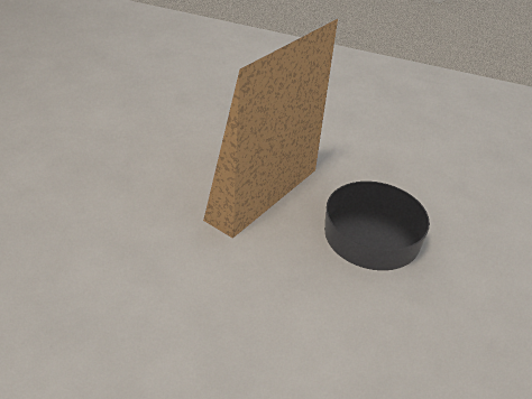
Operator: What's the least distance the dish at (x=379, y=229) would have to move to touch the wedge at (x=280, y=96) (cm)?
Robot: Approximately 5.5 centimetres
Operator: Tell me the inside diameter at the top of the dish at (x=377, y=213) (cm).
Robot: Approximately 10.5 centimetres
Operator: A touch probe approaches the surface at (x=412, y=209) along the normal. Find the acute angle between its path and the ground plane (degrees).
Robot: Approximately 4°
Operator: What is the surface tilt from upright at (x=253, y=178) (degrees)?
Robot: Approximately 0°
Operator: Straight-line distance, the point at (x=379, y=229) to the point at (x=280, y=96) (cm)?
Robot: Approximately 18.7 centimetres
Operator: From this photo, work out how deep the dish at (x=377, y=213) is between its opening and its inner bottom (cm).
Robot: Approximately 2.9 centimetres
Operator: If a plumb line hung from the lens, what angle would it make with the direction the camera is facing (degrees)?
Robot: Approximately 50°
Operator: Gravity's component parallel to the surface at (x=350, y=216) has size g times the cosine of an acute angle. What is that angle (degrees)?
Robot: Approximately 90°
